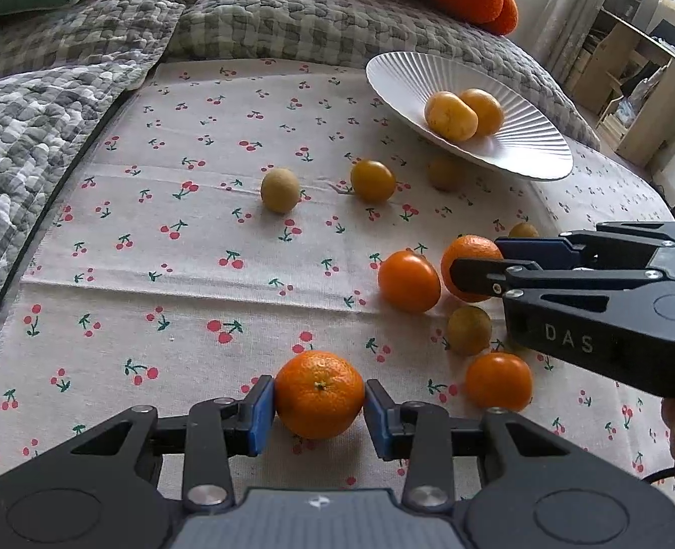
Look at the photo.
Estimate how far the cloth at (209, 278) lies from the point at (614, 118) in the physical scene. In m, please. A rough figure will do. Return JSON.
=> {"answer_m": 2.26}
Which is closer: the mandarin at (320, 394), the cloth at (209, 278)? Return JSON.
=> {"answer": "mandarin"}
Can you measure the point at (423, 185) to the mandarin at (320, 394)? In m, please. A rough figure will do. Return JSON.
=> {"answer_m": 0.20}
The point at (72, 451) or the point at (614, 118): which one is nearer the camera? Return JSON.
=> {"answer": "point at (72, 451)"}
Which of these two is further from the camera: the point at (266, 87), the point at (350, 478)? Return JSON.
=> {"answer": "point at (266, 87)"}
How far does the camera sit from the point at (423, 185)? In m, please. A rough figure will do. Return JSON.
=> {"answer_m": 0.28}
Estimate how far from the lens the point at (423, 413) is. In m, please. A rough figure will do. Return JSON.
=> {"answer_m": 0.10}
I want to know how far the point at (16, 327) is from the camera. In m, please. A rough figure will do. Return JSON.
=> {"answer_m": 0.15}
